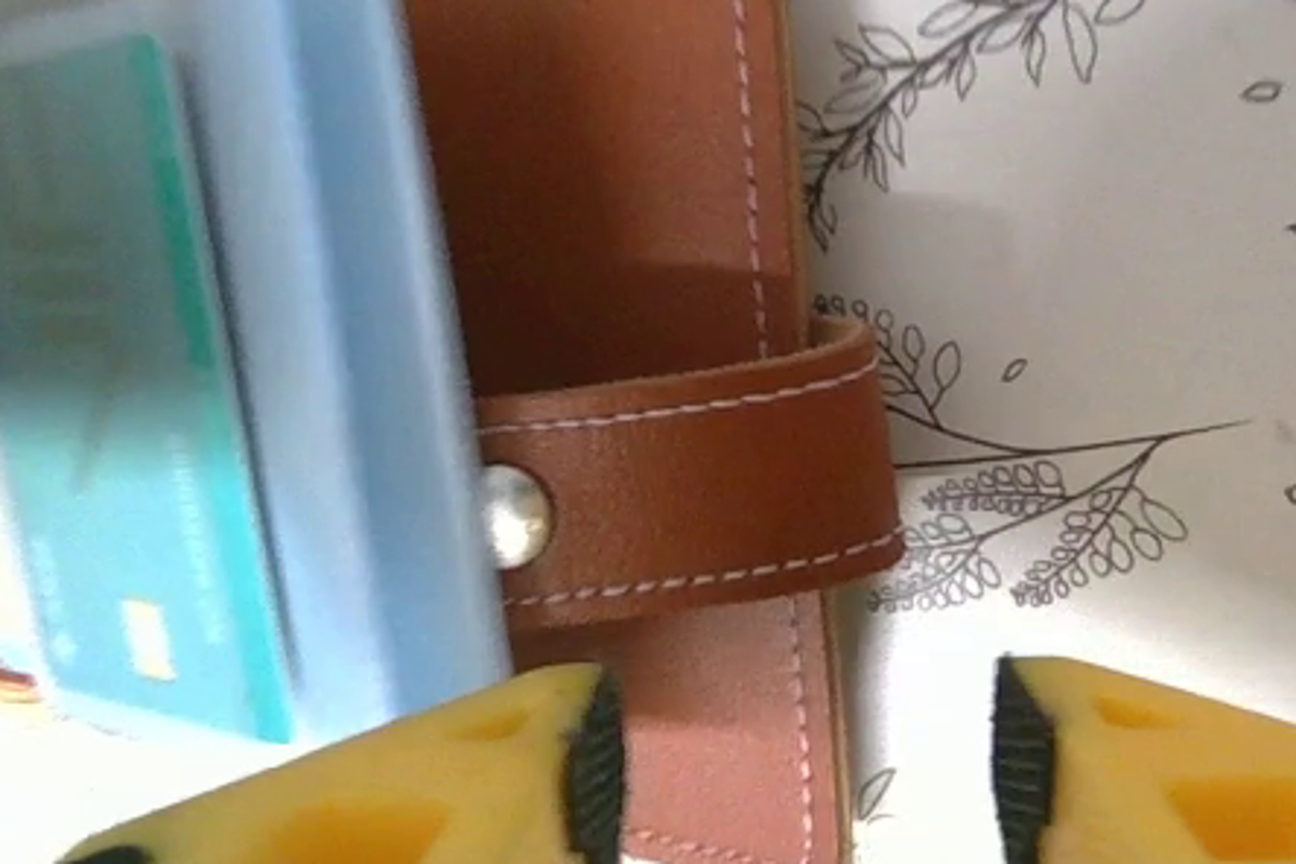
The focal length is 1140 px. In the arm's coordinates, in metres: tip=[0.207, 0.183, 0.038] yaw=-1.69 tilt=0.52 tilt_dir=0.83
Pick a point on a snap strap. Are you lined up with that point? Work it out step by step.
Snap strap: pixel (702, 488)
Going straight down, the gripper lands at: (925, 578)
Offset right in the image ~ -0.013 m
Offset up in the image ~ 0.016 m
Image right, in the arm's axes = (cos(yaw), sin(yaw)) = (cos(-1.69), sin(-1.69)) = (-0.119, -0.993)
Image up, in the arm's axes = (-sin(yaw), cos(yaw)) = (0.993, -0.119)
Move = offset right * image right + offset up * image up = -0.013 * (-0.119, -0.993) + 0.016 * (0.993, -0.119) = (0.017, 0.011) m
Target = tip + move = (0.207, 0.183) + (0.017, 0.011) = (0.224, 0.194) m
Distance to move = sqrt(0.017**2 + 0.011**2) = 0.02025 m
Lined up (within 0.02 m)? 0.02025 >= 0.02, so no
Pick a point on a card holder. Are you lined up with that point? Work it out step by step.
Card holder: pixel (620, 132)
Going straight down, the gripper lands at: (925, 578)
Offset right in the image ~ -0.025 m
Offset up in the image ~ 0.046 m
Image right, in the arm's axes = (cos(yaw), sin(yaw)) = (cos(-1.69), sin(-1.69)) = (-0.119, -0.993)
Image up, in the arm's axes = (-sin(yaw), cos(yaw)) = (0.993, -0.119)
Move = offset right * image right + offset up * image up = -0.025 * (-0.119, -0.993) + 0.046 * (0.993, -0.119) = (0.049, 0.019) m
Target = tip + move = (0.207, 0.183) + (0.049, 0.019) = (0.256, 0.202) m
Distance to move = sqrt(0.049**2 + 0.019**2) = 0.053 m
Lined up (within 0.02 m)? 0.053 >= 0.02, so no
